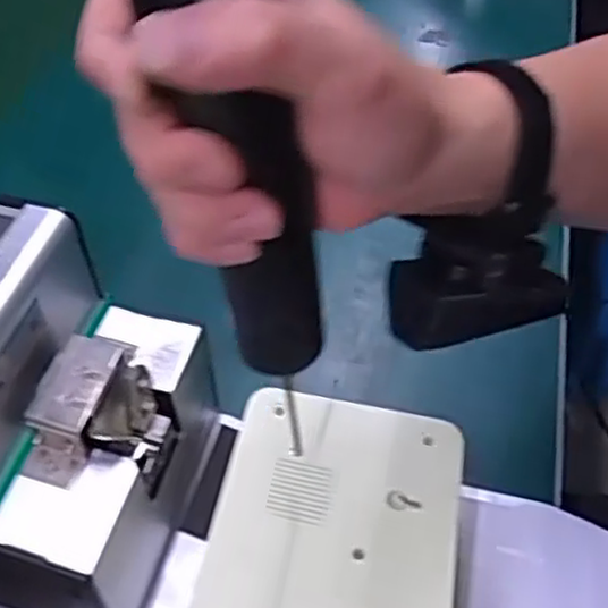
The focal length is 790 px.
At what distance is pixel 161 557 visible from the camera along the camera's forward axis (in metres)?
0.41

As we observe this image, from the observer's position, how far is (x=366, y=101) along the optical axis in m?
0.21

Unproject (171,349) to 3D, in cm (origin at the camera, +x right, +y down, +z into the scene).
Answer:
(-6.4, 2.0, 38.2)

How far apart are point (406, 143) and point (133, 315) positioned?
8.31 inches

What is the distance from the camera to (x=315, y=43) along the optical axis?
0.19 m

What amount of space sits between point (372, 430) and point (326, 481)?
0.03 meters

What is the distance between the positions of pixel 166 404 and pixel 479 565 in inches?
6.42

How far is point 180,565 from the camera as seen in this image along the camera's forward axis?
0.40m

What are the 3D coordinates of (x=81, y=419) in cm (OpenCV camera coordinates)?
(-9.4, 4.7, 33.8)

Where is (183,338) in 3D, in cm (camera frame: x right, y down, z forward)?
(-5.8, 1.5, 37.8)

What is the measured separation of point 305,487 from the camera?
37.0 centimetres

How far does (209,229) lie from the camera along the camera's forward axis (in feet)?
0.78

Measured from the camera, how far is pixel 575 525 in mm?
416

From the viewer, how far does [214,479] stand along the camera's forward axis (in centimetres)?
43.1

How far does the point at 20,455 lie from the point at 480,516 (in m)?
0.22

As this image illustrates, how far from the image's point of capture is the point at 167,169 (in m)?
0.22
